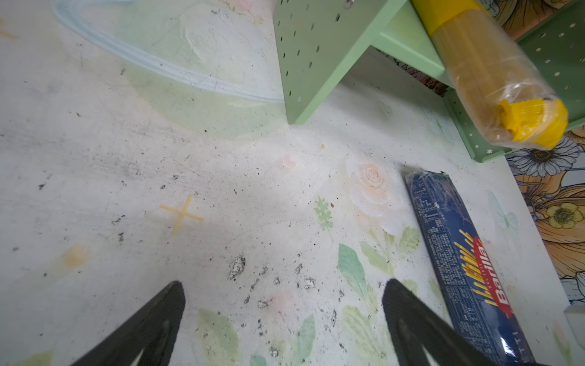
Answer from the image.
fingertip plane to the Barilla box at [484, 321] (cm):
7.7
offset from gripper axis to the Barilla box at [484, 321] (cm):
right 23.0 and down 15.6
